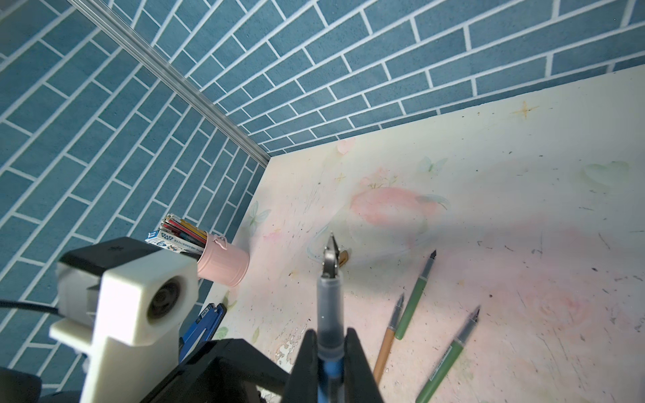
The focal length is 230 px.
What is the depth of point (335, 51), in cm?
40.7
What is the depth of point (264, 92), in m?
0.544
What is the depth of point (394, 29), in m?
0.352
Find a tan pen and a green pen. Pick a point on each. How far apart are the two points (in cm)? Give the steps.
Tan pen: pixel (388, 338), depth ≈ 29.8 cm
Green pen: pixel (422, 280), depth ≈ 30.9 cm
Offset in the image plane ≈ 8.3 cm
Depth offset = 30.9 − 29.8 = 1.1 cm
Total distance = √(offset in the image plane² + depth offset²) = √(8.3² + 1.1²) = 8.4 cm
